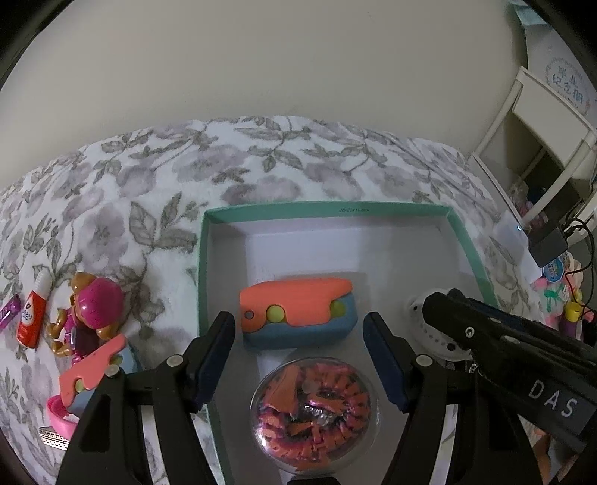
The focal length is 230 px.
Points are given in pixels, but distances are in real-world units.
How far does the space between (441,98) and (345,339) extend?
430 millimetres

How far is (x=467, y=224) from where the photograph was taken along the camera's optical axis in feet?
0.78

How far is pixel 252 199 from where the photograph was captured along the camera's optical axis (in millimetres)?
195

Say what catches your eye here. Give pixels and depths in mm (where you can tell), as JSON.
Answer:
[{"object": "teal-rimmed box", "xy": [202, 269], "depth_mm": 130}, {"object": "red tube", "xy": [32, 317]}, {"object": "pink doll", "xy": [90, 313]}, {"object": "white shelf", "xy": [541, 123]}]

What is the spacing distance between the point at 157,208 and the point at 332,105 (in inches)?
11.08

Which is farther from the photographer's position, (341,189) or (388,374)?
(341,189)

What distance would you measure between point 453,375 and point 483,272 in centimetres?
15.2

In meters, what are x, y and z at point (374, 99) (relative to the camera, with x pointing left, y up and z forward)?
(-0.121, 0.247, 0.285)

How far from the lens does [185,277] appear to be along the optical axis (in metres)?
0.15

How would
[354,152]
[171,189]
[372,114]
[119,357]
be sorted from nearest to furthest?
[119,357], [171,189], [354,152], [372,114]

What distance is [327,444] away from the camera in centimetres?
9.1

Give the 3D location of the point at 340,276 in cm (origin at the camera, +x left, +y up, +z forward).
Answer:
(-3.2, -1.5, 16.9)

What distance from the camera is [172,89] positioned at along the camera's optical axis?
221 millimetres

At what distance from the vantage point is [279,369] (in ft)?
0.35

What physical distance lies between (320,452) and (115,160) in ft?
1.16

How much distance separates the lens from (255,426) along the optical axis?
0.294ft

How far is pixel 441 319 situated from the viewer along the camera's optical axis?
0.10 m

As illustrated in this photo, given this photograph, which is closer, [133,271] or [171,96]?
[133,271]
